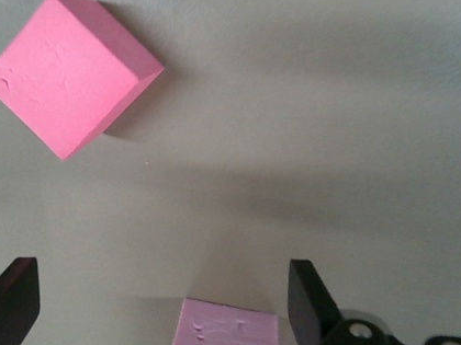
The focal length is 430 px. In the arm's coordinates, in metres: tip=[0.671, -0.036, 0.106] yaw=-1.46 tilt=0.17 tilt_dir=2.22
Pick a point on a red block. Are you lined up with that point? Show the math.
Red block: at (74, 72)
Where the gripper would land: (199, 189)
Offset right in the picture ≈ -0.053 m
Offset up in the picture ≈ 0.078 m
Picture right, in the arm's axes = (cos(yaw), sin(yaw)) = (cos(-1.46), sin(-1.46)) = (0.111, -0.994)
Picture up, in the arm's axes = (-sin(yaw), cos(yaw)) = (0.994, 0.111)
Move = offset right × picture right + offset up × picture up = -0.053 × (0.111, -0.994) + 0.078 × (0.994, 0.111) = (0.072, 0.061) m
New position = tip + move = (0.671, -0.036) + (0.072, 0.061) = (0.743, 0.025) m
Distance to move = √(0.072² + 0.061²) = 0.094 m
Lined up (within 0.02 m)? 0.094 ≥ 0.02, so no
